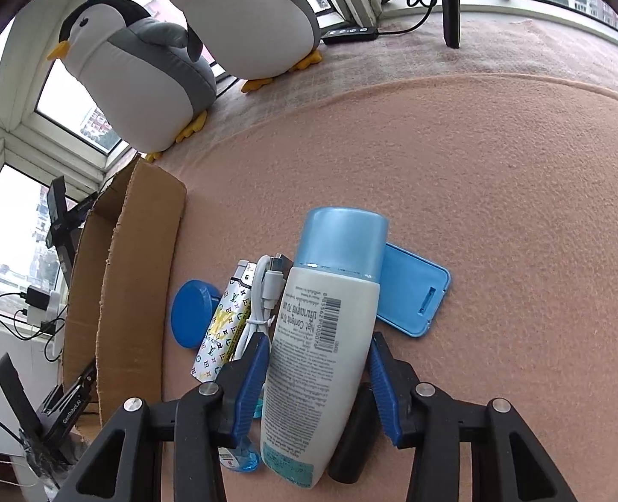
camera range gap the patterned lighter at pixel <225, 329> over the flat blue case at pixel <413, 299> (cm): 2.9
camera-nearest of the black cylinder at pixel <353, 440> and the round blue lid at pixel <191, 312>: black cylinder
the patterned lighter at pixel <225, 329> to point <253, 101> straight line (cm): 24.6
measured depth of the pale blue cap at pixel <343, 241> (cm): 10.6
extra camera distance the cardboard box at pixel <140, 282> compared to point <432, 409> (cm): 11.5
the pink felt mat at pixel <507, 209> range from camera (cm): 11.0
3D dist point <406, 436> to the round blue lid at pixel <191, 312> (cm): 15.5
